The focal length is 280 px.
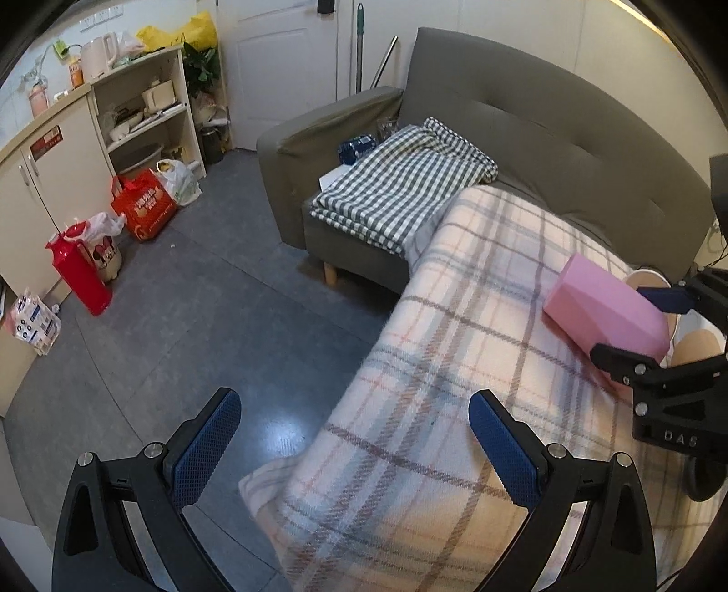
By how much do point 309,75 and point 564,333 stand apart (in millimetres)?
1330

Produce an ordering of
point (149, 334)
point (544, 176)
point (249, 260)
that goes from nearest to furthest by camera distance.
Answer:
point (544, 176), point (149, 334), point (249, 260)

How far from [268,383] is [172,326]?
37.3 centimetres

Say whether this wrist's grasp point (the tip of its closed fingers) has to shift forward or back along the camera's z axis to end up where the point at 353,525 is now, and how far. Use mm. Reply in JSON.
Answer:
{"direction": "back", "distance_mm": 33}

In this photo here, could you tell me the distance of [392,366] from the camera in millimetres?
144

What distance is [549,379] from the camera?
14.1cm

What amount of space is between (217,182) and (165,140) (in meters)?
0.501

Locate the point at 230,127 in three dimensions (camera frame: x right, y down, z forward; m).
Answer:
(-0.766, -1.150, 1.341)

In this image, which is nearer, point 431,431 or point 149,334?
point 431,431

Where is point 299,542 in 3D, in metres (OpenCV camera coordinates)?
(-0.024, 0.102, 0.092)

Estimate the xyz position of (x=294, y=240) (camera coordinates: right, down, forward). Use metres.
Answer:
(-0.159, -0.194, 0.724)

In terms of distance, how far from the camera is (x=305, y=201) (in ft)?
1.901

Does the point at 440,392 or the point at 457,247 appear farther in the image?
the point at 457,247

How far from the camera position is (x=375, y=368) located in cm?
14.4

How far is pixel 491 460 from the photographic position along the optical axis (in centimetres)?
8.3

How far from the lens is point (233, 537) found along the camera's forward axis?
1.411 feet

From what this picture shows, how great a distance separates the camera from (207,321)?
2.435 feet

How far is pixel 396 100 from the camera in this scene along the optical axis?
0.718 meters

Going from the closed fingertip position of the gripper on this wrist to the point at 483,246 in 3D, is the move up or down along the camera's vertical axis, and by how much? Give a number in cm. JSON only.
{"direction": "up", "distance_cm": 8.9}

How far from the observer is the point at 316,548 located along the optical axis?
0.090 m

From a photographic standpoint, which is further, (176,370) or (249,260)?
(249,260)

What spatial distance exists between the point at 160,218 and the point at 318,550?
1295 millimetres

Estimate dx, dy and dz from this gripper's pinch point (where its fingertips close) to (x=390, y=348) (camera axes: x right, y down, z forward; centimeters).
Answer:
(2.0, -1.5, 2.0)

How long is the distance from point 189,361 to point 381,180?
67.2 centimetres

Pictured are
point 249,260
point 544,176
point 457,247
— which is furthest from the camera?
point 249,260

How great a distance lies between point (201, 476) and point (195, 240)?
3.616 ft

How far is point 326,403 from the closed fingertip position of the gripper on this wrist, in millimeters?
537
